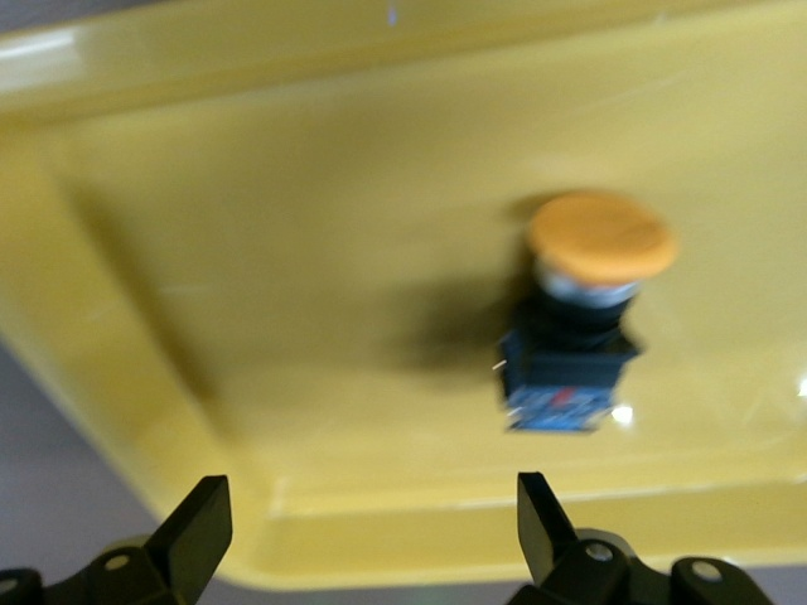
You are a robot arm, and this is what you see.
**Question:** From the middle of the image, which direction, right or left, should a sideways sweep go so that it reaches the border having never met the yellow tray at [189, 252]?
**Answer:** Right.

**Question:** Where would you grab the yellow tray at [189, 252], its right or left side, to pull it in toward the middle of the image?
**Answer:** Right.

